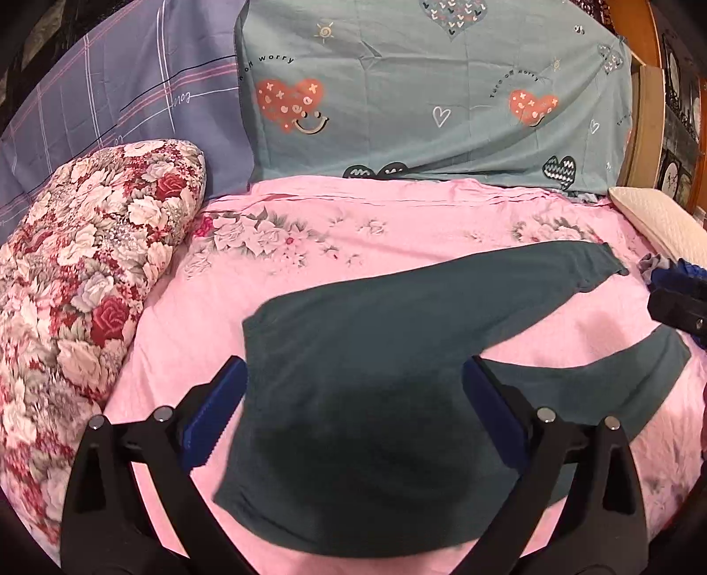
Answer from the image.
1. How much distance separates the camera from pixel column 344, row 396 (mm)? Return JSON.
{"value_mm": 230}
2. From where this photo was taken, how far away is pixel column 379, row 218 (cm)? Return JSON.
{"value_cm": 48.0}
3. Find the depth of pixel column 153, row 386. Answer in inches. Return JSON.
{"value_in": 9.1}
